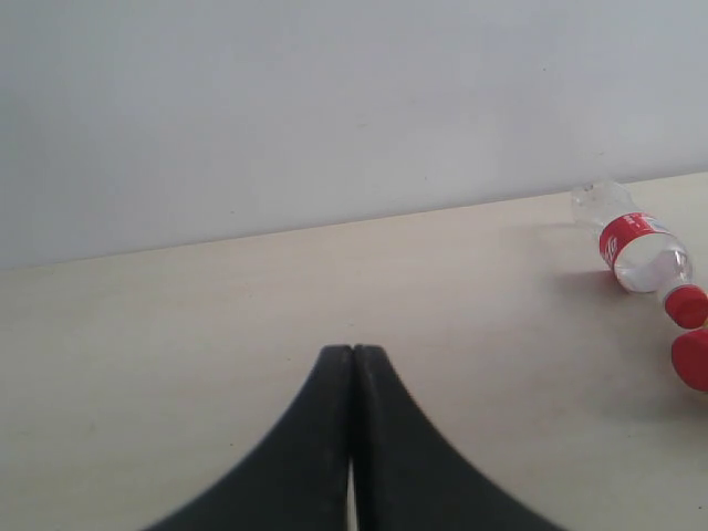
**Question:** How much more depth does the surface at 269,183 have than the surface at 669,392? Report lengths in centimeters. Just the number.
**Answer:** 28.0

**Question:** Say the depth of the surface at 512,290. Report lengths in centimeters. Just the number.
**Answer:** 53.1

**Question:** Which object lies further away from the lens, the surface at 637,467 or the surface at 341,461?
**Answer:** surface at 637,467

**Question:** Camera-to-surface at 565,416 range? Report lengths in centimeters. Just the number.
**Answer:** 38.3

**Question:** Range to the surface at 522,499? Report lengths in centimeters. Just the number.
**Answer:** 32.8

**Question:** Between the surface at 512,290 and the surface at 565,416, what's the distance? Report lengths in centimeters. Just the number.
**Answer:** 16.6

